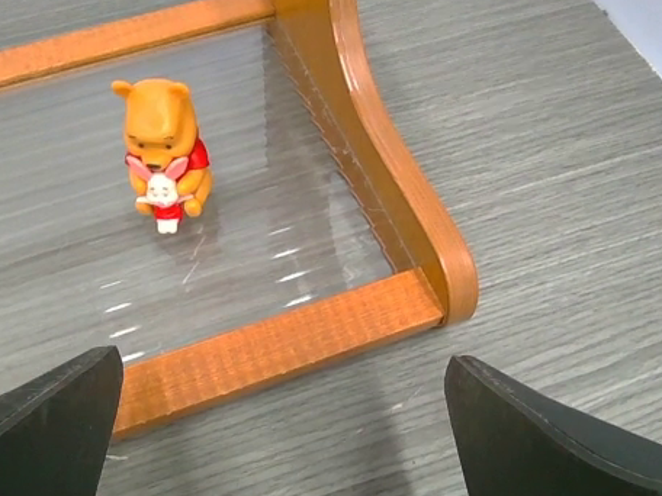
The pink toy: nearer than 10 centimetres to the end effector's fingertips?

Yes.

